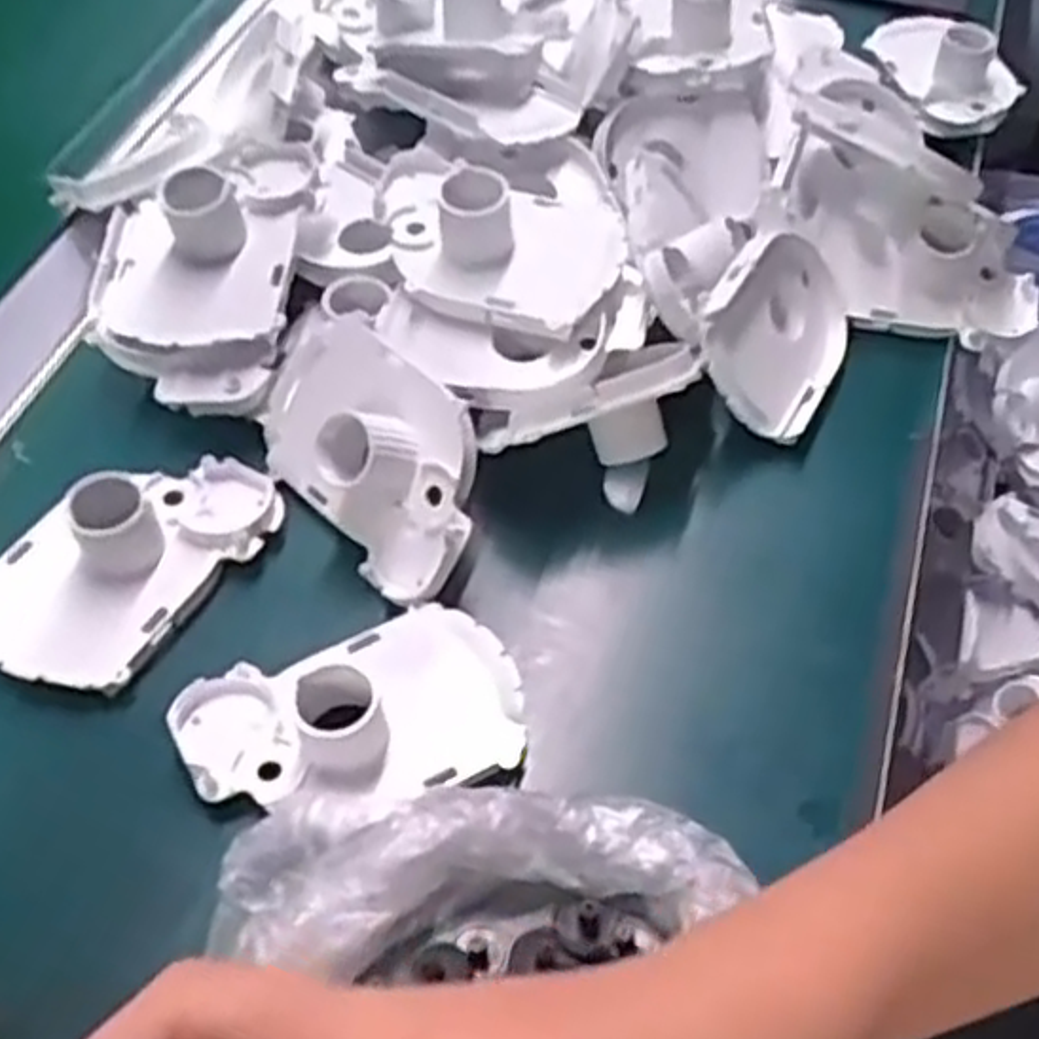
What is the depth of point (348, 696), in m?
0.356
